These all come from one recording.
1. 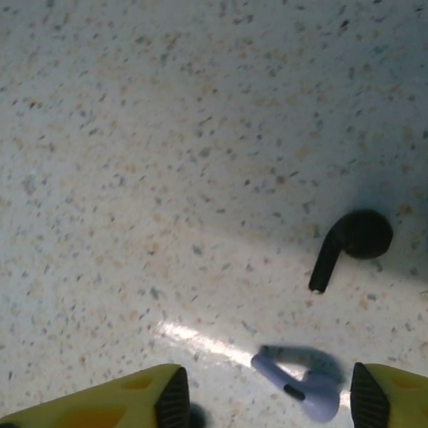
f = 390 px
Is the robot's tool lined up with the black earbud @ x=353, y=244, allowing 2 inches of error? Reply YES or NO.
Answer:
YES
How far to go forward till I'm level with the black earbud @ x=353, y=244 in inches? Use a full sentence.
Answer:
Along the tool axis, the black earbud @ x=353, y=244 sits beyond the tool tip by 1.4 inches.
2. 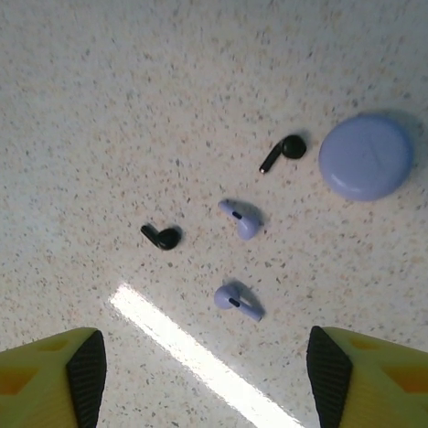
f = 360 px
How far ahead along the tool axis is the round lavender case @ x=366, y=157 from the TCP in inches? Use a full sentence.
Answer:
Looking down the gripper's axis, the fingertips are behind the round lavender case @ x=366, y=157 by 4.8 inches.
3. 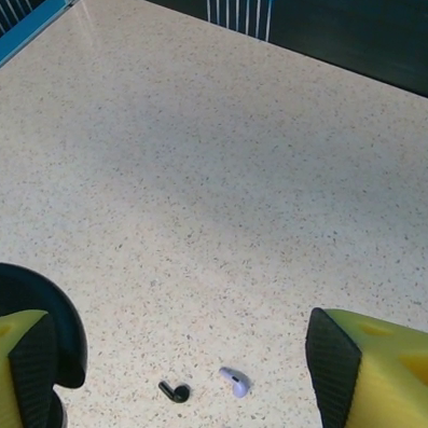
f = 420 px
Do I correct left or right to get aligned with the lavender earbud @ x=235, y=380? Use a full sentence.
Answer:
With respect to the fingers, the lavender earbud @ x=235, y=380 is located on the right.
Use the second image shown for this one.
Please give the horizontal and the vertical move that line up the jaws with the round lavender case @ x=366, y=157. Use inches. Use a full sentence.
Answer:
The gripper is lined up with the round lavender case @ x=366, y=157 once it moves 3.5 inches to the right and 0.5 inches up.
